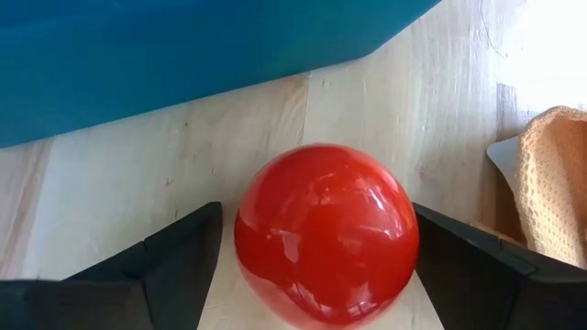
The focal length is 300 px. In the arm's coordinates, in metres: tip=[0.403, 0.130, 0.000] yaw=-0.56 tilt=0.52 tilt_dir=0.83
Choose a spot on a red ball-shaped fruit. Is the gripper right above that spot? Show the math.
Red ball-shaped fruit: at (325, 235)
Going straight down, the gripper lands at: (320, 215)
Offset right in the picture ≈ -0.005 m
Offset up in the picture ≈ -0.005 m
Picture right, in the arm's axes = (cos(yaw), sin(yaw)) = (cos(-0.56), sin(-0.56)) = (0.847, -0.531)
Picture up, in the arm's axes = (-sin(yaw), cos(yaw)) = (0.531, 0.847)
Move = offset right × picture right + offset up × picture up = -0.005 × (0.847, -0.531) + (-0.005) × (0.531, 0.847) = (-0.007, -0.002) m
Goal = tip + move = (0.403, 0.130) + (-0.007, -0.002) = (0.396, 0.128) m
Length of the move = √((-0.007)² + (-0.002)²) = 0.007 m
Lined up (within 0.02 m)? 0.007 < 0.02, so yes
